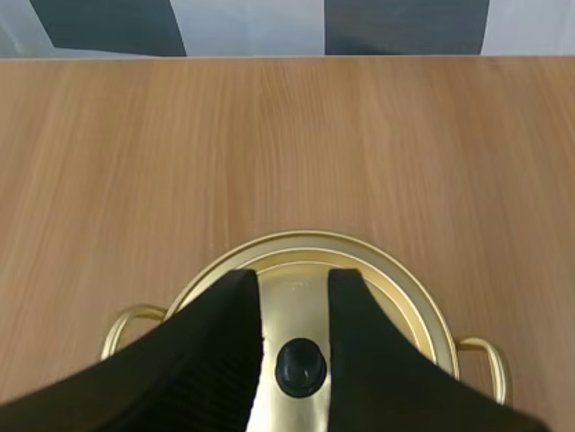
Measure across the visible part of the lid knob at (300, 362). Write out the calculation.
True size ≈ 3.1 cm
Endpoints: (300, 338), (300, 398)
Size in pixels = 398 - 338 = 60 px
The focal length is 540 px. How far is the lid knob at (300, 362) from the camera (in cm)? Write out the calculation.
Distance from the camera = focal length · true size / size in pixels = 540 · 3.1 / 60 = 27.9 cm
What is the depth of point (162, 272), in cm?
39.6
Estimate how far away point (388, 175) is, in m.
0.454
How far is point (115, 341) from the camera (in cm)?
27.5
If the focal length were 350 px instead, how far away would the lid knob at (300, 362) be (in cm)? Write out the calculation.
Distance from the camera = focal length · true size / size in pixels = 350 · 3.1 / 60 = 18.1 cm
